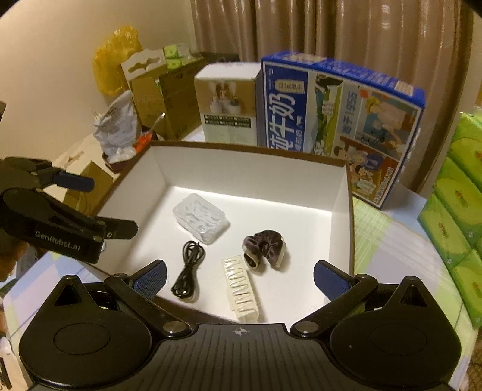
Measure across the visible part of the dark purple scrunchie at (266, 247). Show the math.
Real span ≈ 6.0 cm
Edges: (242, 250), (285, 249)
Span in the image = √((285 − 242)² + (250 − 249)²) = 43 px
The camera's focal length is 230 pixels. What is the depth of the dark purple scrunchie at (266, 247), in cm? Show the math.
Distance = focal length × real span / span in the image = 230 × 6.0 / 43 = 32.1 cm
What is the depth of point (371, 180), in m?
0.346
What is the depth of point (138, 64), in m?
1.077
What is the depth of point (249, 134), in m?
0.476
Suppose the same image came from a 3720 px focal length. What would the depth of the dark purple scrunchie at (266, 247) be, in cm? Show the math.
Distance = focal length × real span / span in the image = 3720 × 6.0 / 43 = 519.1 cm
